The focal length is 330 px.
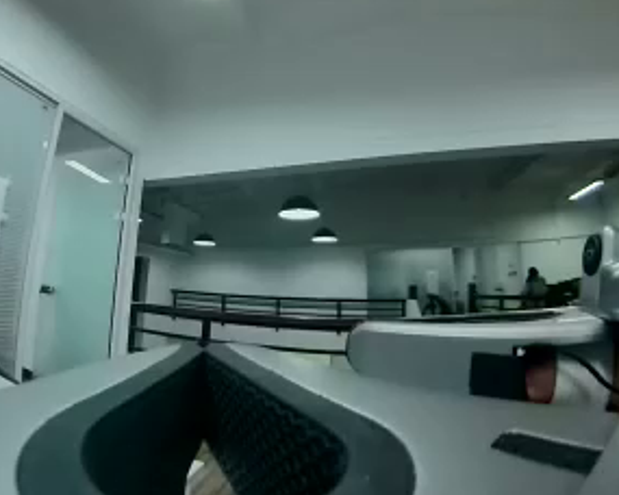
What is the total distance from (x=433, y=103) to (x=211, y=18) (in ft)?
7.116

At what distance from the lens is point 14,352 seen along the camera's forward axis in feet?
4.958

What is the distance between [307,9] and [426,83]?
1387mm

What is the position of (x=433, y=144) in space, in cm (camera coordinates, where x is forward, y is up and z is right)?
(246.8, 73.7, 95.5)

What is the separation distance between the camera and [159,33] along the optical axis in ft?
8.649

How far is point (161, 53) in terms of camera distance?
2952 millimetres

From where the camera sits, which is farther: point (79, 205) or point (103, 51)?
point (79, 205)

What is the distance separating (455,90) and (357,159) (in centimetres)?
98.2

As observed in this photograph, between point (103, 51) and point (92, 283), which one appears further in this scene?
point (92, 283)

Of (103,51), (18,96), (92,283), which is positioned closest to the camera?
(18,96)

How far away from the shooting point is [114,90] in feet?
7.618

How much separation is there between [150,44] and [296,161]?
209.0 centimetres

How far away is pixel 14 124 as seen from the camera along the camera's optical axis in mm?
1385

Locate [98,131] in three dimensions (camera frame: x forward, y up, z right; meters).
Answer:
(2.173, 0.933, -1.679)

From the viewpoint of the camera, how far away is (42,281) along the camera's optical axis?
8.458ft

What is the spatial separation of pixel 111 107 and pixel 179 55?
3.808 feet

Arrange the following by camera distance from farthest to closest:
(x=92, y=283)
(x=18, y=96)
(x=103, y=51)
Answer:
(x=92, y=283) > (x=103, y=51) > (x=18, y=96)

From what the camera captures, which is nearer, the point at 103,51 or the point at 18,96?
the point at 18,96

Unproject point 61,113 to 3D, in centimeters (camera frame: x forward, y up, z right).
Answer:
(175.3, 93.6, -172.6)

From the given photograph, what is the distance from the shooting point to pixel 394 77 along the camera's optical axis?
2.584m

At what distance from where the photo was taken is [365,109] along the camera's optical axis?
2584 millimetres

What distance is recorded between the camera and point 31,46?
1.404 metres

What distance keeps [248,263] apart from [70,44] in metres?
5.675
